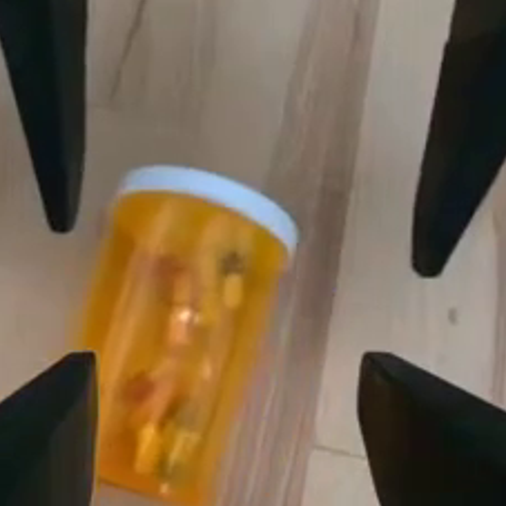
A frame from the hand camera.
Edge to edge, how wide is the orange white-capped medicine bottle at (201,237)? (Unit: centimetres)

roughly 3.8 cm

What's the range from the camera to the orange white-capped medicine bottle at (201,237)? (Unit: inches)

I'd say 5.9 in.

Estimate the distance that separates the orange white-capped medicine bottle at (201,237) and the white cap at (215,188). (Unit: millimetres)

About 11 mm, straight-line.

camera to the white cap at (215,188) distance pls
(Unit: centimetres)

15.1 cm, roughly.

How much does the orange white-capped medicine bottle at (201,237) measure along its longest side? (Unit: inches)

It's 2.6 in long.

